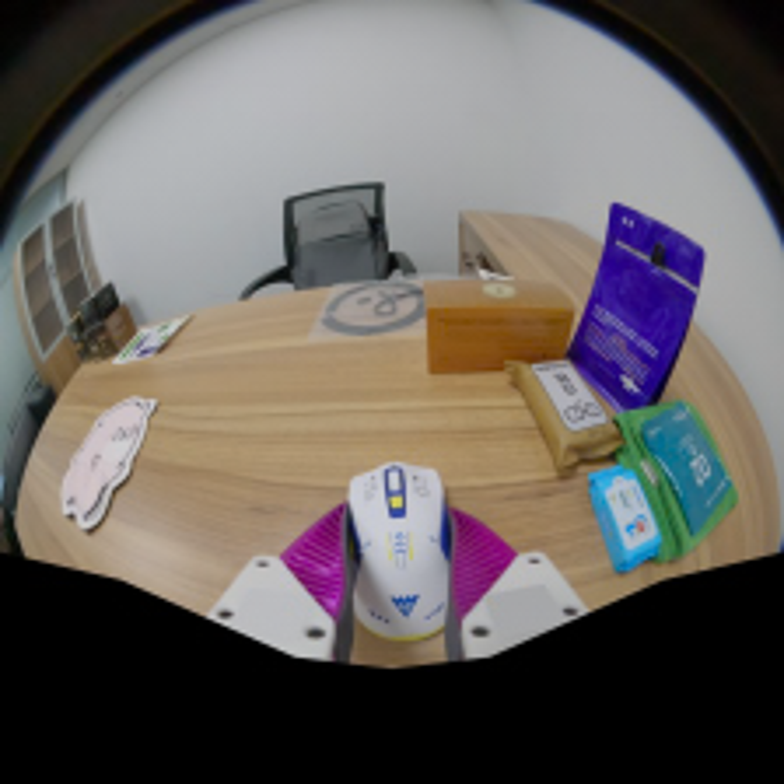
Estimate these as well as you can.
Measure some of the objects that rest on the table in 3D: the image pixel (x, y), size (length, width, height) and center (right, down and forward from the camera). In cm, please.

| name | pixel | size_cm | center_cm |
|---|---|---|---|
| brown paper package | [565, 446] | [12.8, 6.2, 3.1] | [12.9, 2.4, 23.3] |

